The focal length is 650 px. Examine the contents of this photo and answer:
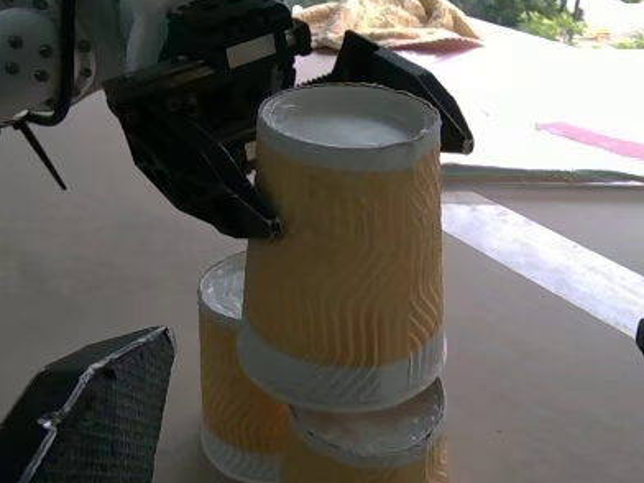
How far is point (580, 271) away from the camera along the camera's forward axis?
0.410 m

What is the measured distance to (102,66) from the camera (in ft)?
1.014

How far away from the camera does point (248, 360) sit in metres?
0.210

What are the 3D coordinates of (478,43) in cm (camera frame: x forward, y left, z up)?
(75.6, -18.2, 22.9)

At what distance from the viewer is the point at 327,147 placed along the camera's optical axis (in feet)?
0.572

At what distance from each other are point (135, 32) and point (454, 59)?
523mm

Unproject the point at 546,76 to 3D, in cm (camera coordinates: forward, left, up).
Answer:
(67.0, -23.2, 17.1)

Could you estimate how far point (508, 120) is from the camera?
0.580 metres

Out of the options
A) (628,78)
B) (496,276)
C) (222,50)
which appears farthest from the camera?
(628,78)

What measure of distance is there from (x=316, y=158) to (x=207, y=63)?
0.079 meters

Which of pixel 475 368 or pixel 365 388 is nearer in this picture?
pixel 365 388

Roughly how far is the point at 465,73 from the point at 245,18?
0.488 metres

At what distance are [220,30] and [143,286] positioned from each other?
0.215 metres

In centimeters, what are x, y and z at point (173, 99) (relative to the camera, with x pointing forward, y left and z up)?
(22.6, 5.1, 4.8)

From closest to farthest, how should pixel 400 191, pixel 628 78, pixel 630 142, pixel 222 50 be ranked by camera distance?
pixel 400 191 < pixel 222 50 < pixel 630 142 < pixel 628 78

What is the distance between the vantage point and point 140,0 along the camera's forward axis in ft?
0.791

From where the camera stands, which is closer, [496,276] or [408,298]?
[408,298]

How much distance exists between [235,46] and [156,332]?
0.159 m

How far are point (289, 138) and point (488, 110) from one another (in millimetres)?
458

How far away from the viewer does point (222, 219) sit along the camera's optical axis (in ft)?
0.647

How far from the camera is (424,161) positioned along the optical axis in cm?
18.2

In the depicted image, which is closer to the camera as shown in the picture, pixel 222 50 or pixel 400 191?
pixel 400 191

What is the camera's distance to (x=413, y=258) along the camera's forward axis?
18.7cm
